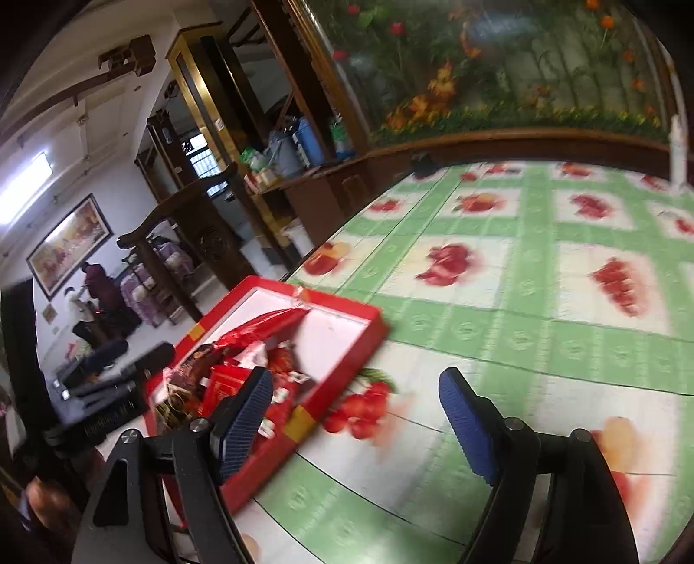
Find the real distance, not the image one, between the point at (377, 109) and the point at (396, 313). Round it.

~142 centimeters

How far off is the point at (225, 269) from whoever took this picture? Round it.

~71 centimeters

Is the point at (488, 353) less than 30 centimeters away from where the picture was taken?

yes

